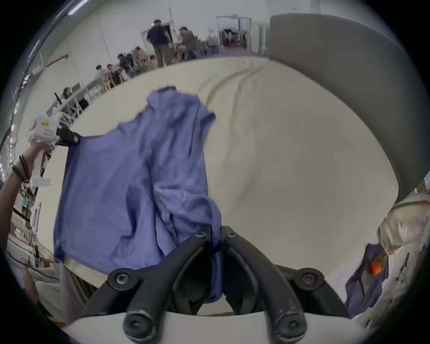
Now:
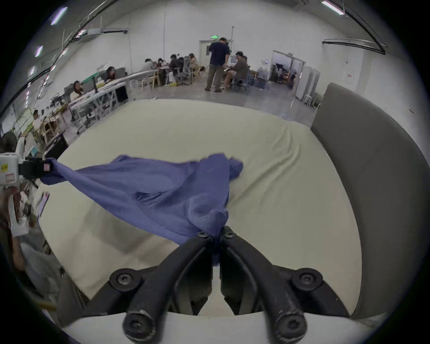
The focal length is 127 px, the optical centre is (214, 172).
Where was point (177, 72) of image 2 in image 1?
[129, 68]
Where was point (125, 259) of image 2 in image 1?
[108, 177]
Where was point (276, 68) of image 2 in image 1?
[225, 33]
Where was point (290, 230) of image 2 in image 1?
[279, 98]
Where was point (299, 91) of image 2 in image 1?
[254, 46]
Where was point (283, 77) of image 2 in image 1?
[234, 39]
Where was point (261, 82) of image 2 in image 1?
[214, 49]
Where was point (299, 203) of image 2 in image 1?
[277, 86]
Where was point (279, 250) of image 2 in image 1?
[278, 109]
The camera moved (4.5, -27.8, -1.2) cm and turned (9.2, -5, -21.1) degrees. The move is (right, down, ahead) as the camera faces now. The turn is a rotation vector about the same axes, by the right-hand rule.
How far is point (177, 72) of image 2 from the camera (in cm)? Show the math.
In image 1: (129, 68)
Lens distortion: too large to triangulate
Estimated depth ≈ 331.1 cm
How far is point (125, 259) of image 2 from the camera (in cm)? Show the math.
In image 1: (108, 177)
Lens distortion: too large to triangulate
Estimated depth ≈ 24.2 cm
